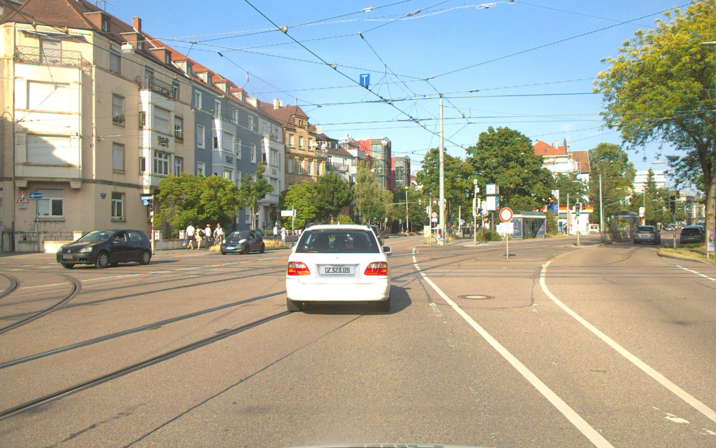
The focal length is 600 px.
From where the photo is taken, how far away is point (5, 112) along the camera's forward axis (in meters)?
39.0

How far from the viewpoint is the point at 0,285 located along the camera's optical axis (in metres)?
16.1

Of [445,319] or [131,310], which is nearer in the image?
[445,319]

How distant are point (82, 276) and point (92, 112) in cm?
2555

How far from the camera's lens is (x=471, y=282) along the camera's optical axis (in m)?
15.4

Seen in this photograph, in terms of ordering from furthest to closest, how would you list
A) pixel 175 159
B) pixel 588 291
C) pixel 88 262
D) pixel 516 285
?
pixel 175 159, pixel 88 262, pixel 516 285, pixel 588 291

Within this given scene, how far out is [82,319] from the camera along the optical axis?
993cm

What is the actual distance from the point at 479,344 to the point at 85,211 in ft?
128

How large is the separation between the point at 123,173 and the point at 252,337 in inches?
1565

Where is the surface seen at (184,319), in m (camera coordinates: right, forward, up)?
(-2.94, 9.85, -1.54)

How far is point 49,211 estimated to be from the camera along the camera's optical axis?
4510cm

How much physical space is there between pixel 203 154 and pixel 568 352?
5293cm

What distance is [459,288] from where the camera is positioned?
14238 millimetres

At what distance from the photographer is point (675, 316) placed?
33.0 ft

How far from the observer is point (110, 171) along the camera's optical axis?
42.6 meters

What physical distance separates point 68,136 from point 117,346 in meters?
36.6

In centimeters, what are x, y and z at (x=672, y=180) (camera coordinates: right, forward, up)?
(2649, 5167, 328)

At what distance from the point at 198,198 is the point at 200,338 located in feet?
129

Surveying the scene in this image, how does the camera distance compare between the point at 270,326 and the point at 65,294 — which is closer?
the point at 270,326

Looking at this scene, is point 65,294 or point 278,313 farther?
point 65,294

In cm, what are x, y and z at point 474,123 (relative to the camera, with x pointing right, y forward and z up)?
(442, 2409, 371)

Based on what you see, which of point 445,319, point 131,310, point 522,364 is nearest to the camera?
point 522,364

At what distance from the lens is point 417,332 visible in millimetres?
8546
